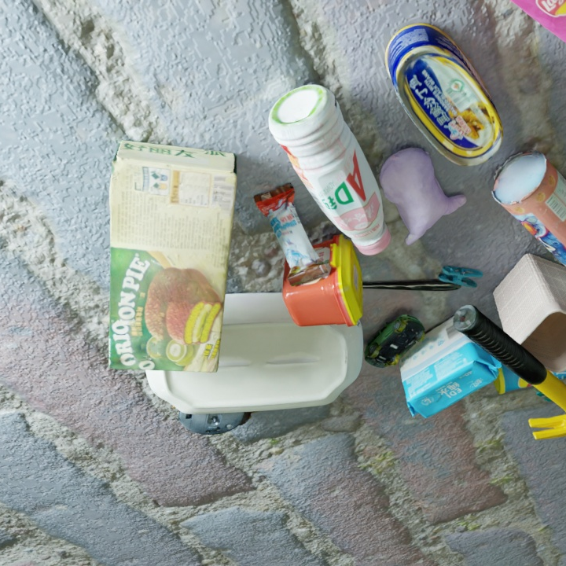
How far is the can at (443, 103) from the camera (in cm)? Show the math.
Opposite edges: (403, 27), (482, 162)
True span ~ 15.1 cm
Span in pixels = sqrt((482 - 403)**2 + (162 - 27)**2) = 156 px
Focal length ~ 720 px
Depth = focal length * true span / span in pixels = 720 * 15.1 / 156 = 69.7 cm
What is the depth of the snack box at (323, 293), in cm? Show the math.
Opposite edges: (334, 235), (334, 324)
True span ~ 10.1 cm
Span in pixels = 324 - 235 = 89 px
Depth = focal length * true span / span in pixels = 720 * 10.1 / 89 = 81.7 cm
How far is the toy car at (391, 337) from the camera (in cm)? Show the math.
Opposite edges: (415, 317), (371, 364)
True span ~ 8.3 cm
Span in pixels = sqrt((415 - 371)**2 + (364 - 317)**2) = 64 px
Depth = focal length * true span / span in pixels = 720 * 8.3 / 64 = 93.4 cm
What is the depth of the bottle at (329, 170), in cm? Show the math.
Opposite edges: (291, 90), (377, 254)
True span ~ 18.8 cm
Span in pixels = sqrt((377 - 291)**2 + (254 - 90)**2) = 185 px
Depth = focal length * true span / span in pixels = 720 * 18.8 / 185 = 73.2 cm
